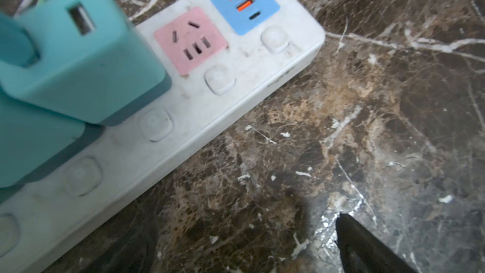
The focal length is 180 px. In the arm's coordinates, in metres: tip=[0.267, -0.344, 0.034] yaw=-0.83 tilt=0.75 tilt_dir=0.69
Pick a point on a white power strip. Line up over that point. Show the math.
White power strip: pixel (47, 217)
Where the gripper would land: (245, 216)
Error right in the picture ≈ -0.096 m
Error up in the picture ≈ 0.005 m
Picture right, in the arm's axes = (cos(yaw), sin(yaw)) = (cos(-0.83), sin(-0.83)) = (0.675, -0.738)
Picture up, in the arm's axes = (-sin(yaw), cos(yaw)) = (0.738, 0.675)
Move = error right × picture right + error up × picture up = -0.096 × (0.675, -0.738) + 0.005 × (0.738, 0.675) = (-0.061, 0.074) m
New position = tip + move = (0.267, -0.344) + (-0.061, 0.074) = (0.206, -0.270) m
Distance to move = √((-0.061)² + 0.074²) = 0.096 m
Lined up to begin with (within 0.02 m)? 0.096 ≥ 0.02, so no
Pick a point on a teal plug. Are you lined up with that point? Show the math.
Teal plug: pixel (96, 75)
Where the gripper would land: (245, 216)
Error right in the picture ≈ -0.057 m
Error up in the picture ≈ 0.056 m
Picture right, in the arm's axes = (cos(yaw), sin(yaw)) = (cos(-0.83), sin(-0.83)) = (0.675, -0.738)
Picture up, in the arm's axes = (-sin(yaw), cos(yaw)) = (0.738, 0.675)
Move = error right × picture right + error up × picture up = -0.057 × (0.675, -0.738) + 0.056 × (0.738, 0.675) = (0.003, 0.080) m
New position = tip + move = (0.267, -0.344) + (0.003, 0.080) = (0.270, -0.264) m
Distance to move = √(0.003² + 0.080²) = 0.080 m
Lined up (within 0.02 m)? 0.080 ≥ 0.02, so no
